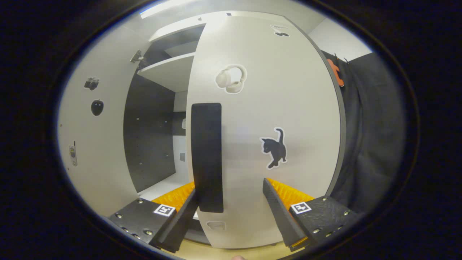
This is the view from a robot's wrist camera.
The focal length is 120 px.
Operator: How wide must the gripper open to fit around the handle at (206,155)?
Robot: 3 cm
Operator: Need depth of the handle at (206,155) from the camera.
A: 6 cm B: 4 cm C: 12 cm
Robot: C
